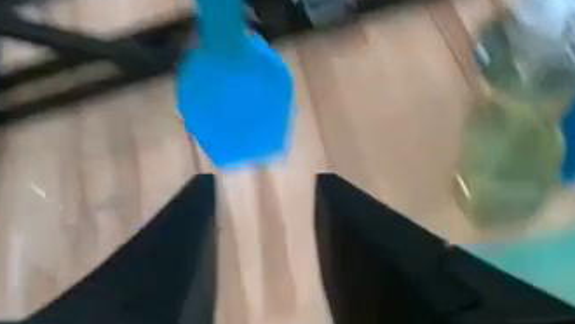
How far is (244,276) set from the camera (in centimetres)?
49.6

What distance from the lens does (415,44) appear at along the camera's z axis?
57.2cm

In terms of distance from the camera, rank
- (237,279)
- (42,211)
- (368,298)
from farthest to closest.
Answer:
(42,211) > (237,279) > (368,298)

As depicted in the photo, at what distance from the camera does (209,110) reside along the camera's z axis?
0.642ft

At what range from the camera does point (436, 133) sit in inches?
20.61

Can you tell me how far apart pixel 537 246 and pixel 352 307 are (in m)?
0.42

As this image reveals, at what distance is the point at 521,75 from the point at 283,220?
259 mm

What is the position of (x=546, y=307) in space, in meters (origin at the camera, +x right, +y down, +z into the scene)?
(0.027, 0.015, 0.065)

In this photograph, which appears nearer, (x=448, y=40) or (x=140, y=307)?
(x=140, y=307)

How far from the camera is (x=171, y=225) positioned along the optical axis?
0.08 meters

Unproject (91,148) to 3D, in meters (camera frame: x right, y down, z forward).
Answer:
(-0.210, -0.014, 0.589)

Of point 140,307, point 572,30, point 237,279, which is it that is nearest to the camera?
point 140,307

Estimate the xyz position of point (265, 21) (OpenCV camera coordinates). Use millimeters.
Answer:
(-23, -146, 582)

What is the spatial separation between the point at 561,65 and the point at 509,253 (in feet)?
0.66

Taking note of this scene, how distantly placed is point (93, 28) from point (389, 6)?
1.166 feet

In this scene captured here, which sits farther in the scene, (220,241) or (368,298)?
(220,241)

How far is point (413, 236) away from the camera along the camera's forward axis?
0.08m

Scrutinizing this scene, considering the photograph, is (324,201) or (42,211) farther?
(42,211)

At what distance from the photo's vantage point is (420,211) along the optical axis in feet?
1.62

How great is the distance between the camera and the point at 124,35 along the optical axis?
2.129ft

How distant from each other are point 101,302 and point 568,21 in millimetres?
293

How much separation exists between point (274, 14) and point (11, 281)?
37.3cm

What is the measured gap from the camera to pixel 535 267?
45.6 cm
